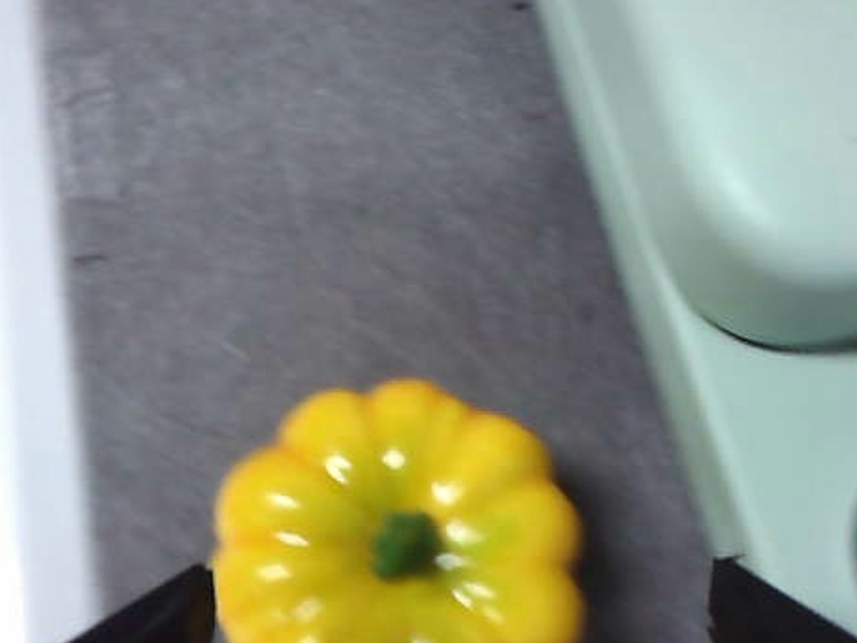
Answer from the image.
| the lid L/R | Right |
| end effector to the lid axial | 2.5in |
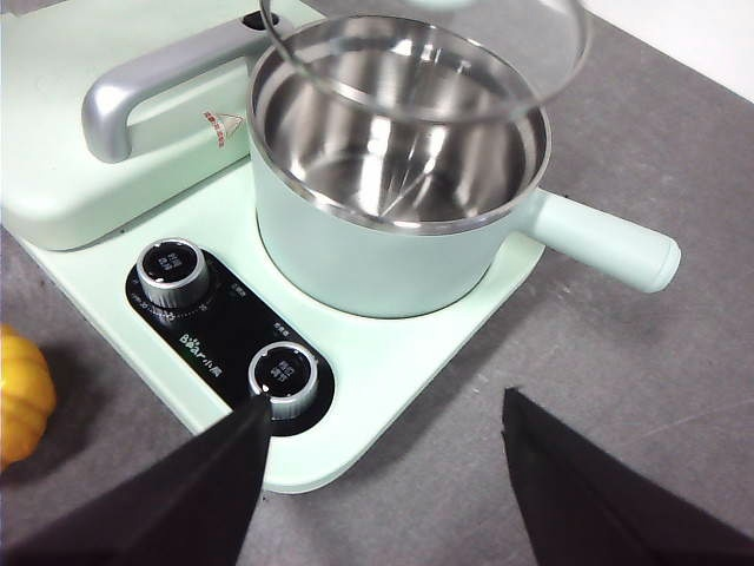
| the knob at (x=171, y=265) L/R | Left |
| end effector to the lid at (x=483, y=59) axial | 8.7in |
